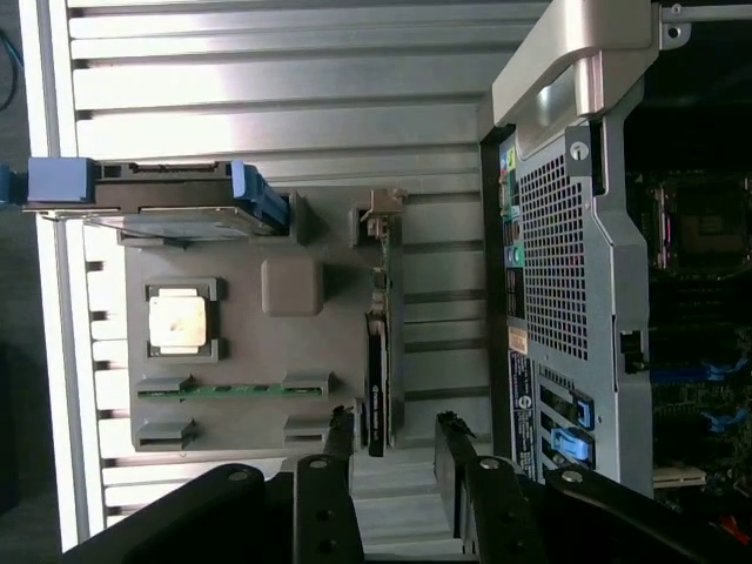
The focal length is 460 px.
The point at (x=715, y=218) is 1.8 centimeters above the table.
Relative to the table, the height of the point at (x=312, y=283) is 14.7 centimeters.
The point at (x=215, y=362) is 2.0 centimeters above the table.
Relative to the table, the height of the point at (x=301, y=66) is 0.0 centimeters.
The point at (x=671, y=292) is 1.9 centimeters above the table.
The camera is 37.4 centimeters above the table.
